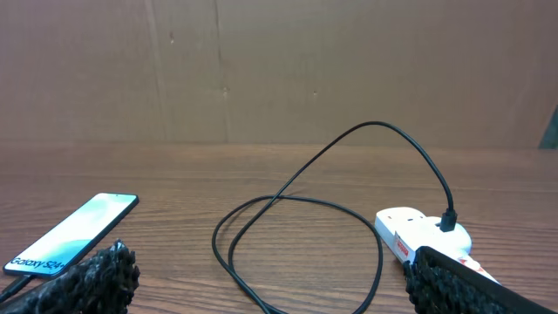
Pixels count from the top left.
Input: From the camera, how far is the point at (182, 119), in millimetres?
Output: 638
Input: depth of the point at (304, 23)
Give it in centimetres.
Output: 53.3
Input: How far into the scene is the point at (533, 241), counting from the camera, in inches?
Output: 13.6
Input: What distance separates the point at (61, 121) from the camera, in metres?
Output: 0.673
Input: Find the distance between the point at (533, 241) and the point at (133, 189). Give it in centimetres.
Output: 57.5
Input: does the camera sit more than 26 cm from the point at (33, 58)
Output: yes
